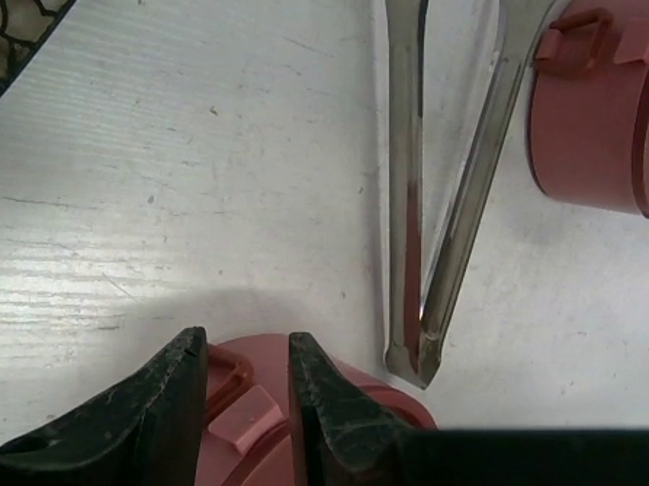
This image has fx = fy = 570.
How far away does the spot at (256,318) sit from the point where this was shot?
About 0.266 m
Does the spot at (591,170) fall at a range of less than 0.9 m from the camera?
Yes
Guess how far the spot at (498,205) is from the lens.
About 0.384 m
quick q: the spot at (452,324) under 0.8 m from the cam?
Yes
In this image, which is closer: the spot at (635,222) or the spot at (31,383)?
The spot at (31,383)
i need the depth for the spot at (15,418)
About 0.197 m
